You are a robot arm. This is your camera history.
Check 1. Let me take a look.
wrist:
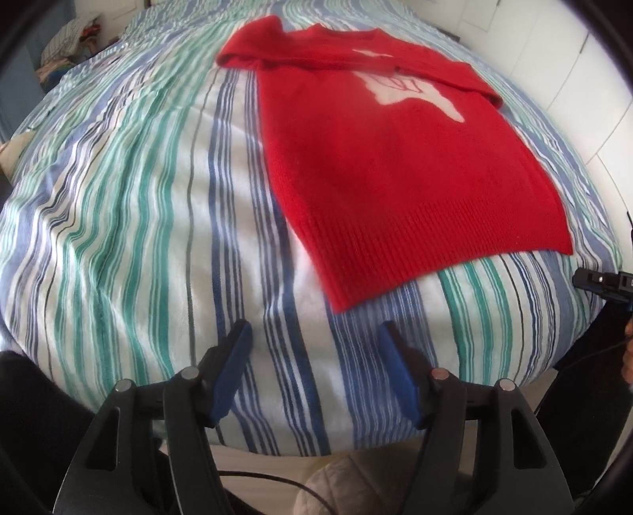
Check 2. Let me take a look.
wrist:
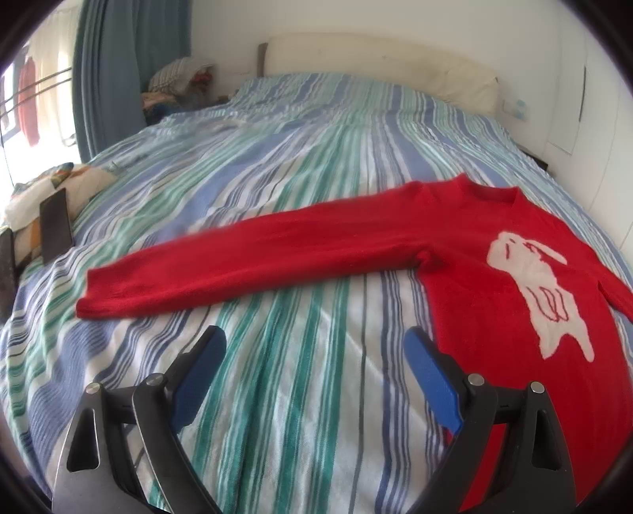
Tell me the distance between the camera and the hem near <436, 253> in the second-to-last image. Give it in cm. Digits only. 13.2
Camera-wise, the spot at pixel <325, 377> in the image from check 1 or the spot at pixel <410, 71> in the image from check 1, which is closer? spot at pixel <325, 377> in the image from check 1
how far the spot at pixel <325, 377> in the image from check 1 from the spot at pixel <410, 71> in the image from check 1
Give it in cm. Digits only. 37.6
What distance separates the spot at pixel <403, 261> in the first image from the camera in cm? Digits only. 12.7
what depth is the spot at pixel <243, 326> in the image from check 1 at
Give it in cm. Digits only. 10.2
